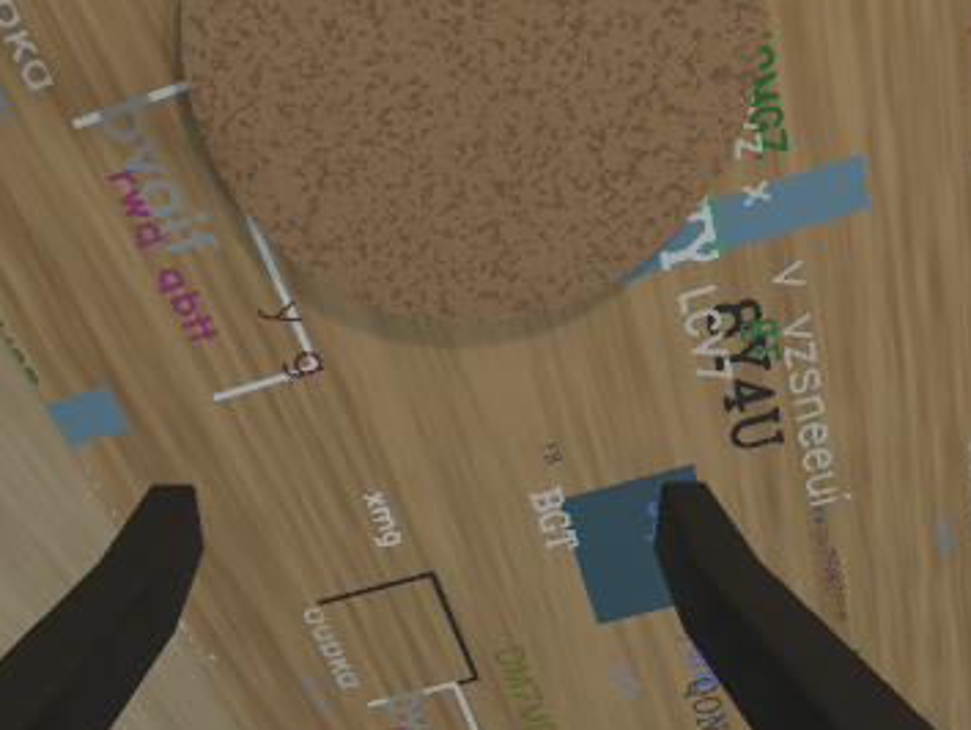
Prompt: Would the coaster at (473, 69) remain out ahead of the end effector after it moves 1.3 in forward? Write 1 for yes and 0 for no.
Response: 1

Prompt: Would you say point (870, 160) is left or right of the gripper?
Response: right

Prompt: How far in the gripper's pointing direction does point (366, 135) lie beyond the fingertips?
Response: about 6.7 cm

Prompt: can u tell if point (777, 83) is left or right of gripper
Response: right

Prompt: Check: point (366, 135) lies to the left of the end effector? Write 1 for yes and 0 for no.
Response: 1

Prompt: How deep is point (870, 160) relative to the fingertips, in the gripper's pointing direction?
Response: about 7.1 cm

